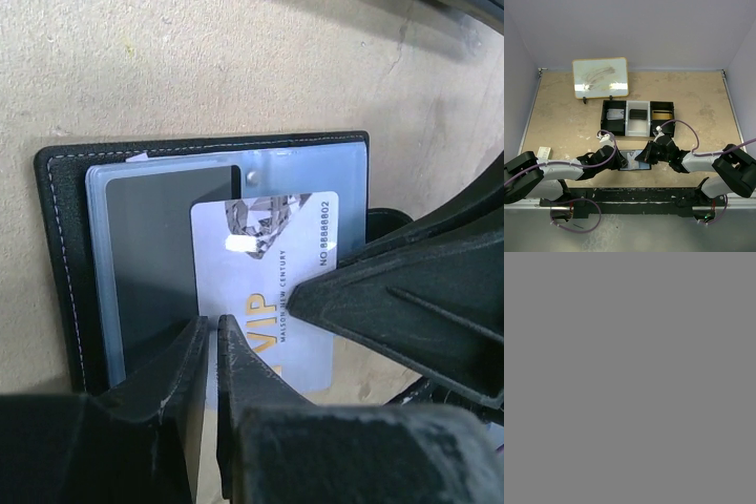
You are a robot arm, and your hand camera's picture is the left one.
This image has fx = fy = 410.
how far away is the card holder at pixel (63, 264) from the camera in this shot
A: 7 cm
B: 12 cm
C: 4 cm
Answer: B: 12 cm
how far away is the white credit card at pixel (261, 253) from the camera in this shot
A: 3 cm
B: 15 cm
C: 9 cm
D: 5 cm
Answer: B: 15 cm
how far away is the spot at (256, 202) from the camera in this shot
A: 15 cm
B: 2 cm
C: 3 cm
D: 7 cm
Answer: A: 15 cm
